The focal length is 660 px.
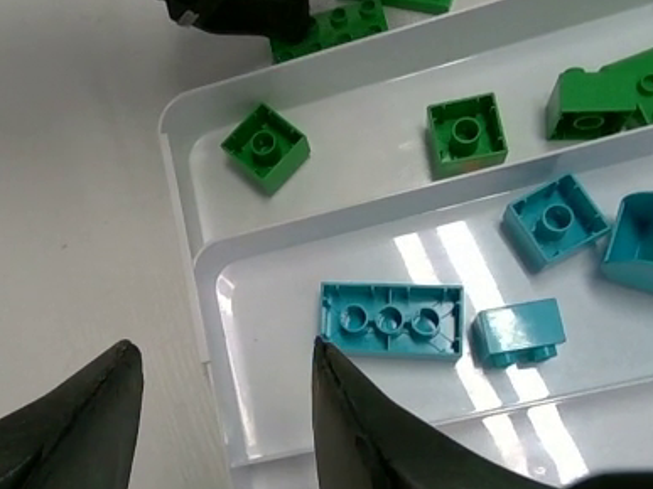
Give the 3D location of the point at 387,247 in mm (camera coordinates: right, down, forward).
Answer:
(29, 2, 334)

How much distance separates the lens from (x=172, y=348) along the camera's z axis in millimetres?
336

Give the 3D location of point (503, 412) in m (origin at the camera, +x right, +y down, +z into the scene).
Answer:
(0.080, 0.077, 0.306)

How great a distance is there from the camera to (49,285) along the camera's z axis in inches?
13.96

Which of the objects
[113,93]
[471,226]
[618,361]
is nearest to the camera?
[618,361]

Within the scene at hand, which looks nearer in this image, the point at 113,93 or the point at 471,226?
the point at 471,226

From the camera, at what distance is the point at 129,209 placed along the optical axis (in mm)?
362

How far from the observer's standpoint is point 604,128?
0.331 meters

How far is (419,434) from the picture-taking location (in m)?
0.094

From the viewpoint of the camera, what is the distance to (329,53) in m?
0.326

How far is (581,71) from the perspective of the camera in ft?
1.046

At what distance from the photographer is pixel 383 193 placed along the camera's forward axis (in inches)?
13.54

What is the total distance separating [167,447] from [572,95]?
25.4cm

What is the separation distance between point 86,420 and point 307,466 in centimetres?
23.1

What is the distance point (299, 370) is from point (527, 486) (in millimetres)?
250

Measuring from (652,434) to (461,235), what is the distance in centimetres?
12.1

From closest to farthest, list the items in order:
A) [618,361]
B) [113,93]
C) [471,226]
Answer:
1. [618,361]
2. [471,226]
3. [113,93]

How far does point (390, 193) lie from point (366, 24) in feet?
0.301

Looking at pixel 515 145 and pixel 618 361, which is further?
pixel 515 145

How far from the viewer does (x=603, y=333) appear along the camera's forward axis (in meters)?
0.312

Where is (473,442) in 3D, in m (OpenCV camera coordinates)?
(0.066, 0.091, 0.305)

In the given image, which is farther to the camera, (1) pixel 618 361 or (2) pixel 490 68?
(2) pixel 490 68
